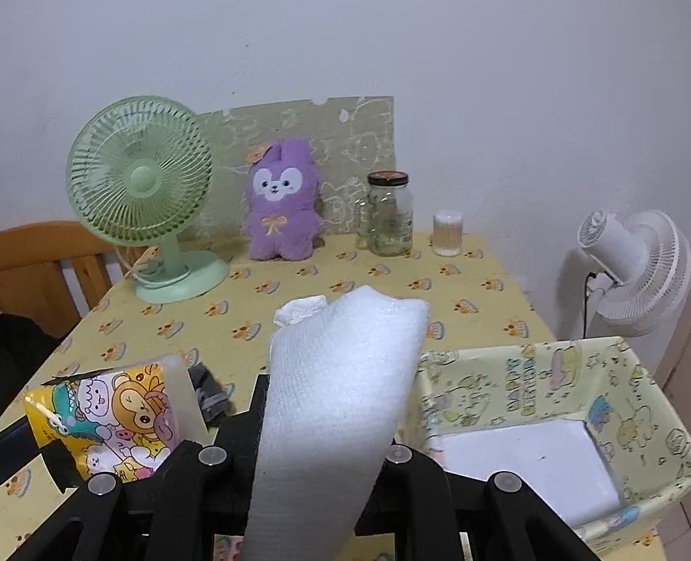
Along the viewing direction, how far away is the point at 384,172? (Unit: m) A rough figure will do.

Its depth is about 0.63 metres.

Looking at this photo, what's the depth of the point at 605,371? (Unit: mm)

The camera is 255 millimetres from the point at 605,371.

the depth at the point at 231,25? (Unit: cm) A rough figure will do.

Somewhere near 54 centimetres.

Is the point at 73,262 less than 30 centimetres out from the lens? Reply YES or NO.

NO

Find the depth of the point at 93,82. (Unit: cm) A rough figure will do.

The depth is 55 centimetres.

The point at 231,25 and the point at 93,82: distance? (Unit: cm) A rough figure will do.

The distance is about 33 centimetres.

